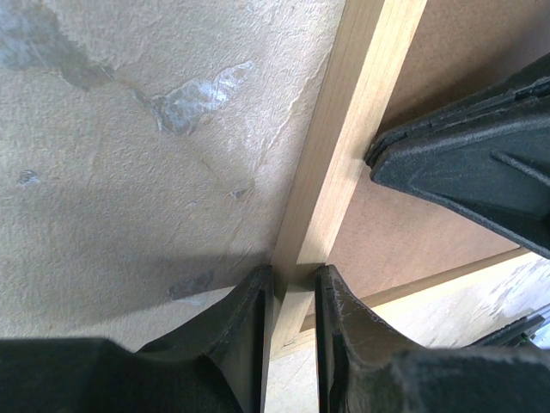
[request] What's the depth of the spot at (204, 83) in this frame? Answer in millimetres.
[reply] ~98 mm
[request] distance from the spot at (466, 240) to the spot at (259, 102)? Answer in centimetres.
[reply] ~17.6 cm
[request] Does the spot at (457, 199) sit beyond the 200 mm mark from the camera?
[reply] nope
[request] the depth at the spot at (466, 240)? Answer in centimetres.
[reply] ~22.1 cm
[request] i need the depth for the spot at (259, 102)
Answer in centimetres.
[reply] ~10.8 cm
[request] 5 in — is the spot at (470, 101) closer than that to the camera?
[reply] yep
